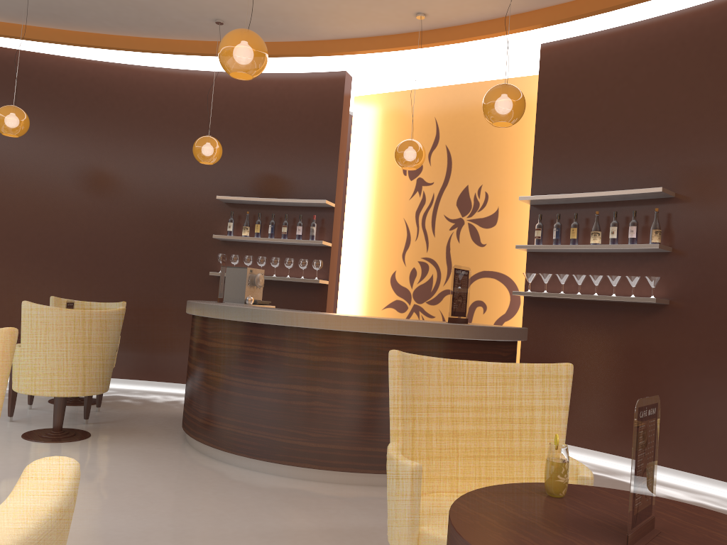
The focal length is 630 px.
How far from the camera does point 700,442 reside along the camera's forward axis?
4.75 m

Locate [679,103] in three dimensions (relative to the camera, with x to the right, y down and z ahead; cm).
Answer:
(256, -138, 511)

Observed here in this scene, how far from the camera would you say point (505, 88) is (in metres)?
4.26

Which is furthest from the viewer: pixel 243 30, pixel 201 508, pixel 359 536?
pixel 243 30

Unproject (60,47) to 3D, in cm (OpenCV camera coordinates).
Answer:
(-352, -261, 733)

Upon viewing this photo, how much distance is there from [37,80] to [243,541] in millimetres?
6389

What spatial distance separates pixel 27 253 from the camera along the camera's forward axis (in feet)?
23.7

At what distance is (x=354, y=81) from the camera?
765cm

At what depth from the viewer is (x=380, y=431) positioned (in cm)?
412

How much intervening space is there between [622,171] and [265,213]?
12.6ft

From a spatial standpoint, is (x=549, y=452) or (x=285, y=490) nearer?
(x=549, y=452)

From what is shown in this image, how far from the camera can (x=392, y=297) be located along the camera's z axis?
7.46 meters

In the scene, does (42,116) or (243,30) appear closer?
(243,30)

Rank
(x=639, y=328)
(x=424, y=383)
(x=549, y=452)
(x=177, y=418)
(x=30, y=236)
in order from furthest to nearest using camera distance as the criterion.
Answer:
(x=30, y=236), (x=177, y=418), (x=639, y=328), (x=424, y=383), (x=549, y=452)

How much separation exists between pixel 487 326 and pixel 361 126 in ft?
13.8

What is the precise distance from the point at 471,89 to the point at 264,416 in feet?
15.3

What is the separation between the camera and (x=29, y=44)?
7296 mm

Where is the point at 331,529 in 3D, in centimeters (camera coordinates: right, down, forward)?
(-17, 134, 329)

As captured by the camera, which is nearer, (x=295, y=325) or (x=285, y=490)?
(x=285, y=490)

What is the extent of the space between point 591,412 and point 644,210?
177 centimetres

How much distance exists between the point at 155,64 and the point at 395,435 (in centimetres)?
667

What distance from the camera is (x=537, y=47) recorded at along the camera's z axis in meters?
6.30

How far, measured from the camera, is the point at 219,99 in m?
7.45
